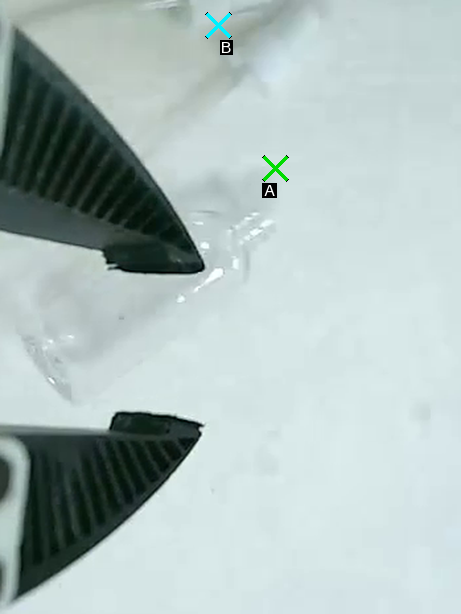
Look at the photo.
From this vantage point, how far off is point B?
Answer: 28.8cm.
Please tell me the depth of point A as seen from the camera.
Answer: 31.4cm.
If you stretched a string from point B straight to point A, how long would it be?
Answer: 7.3cm.
